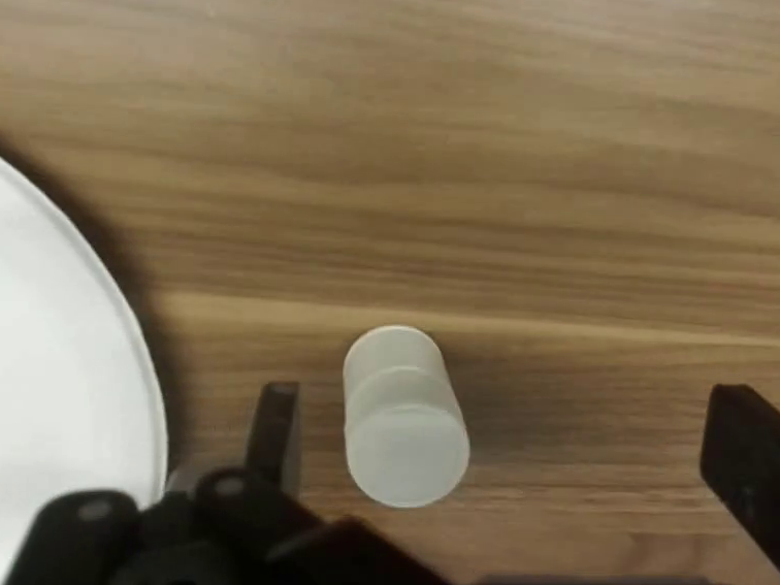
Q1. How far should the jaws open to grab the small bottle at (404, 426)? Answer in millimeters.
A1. 31 millimeters.

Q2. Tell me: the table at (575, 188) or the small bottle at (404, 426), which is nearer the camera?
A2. The small bottle.

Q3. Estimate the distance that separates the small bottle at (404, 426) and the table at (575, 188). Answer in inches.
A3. 3.6 inches.

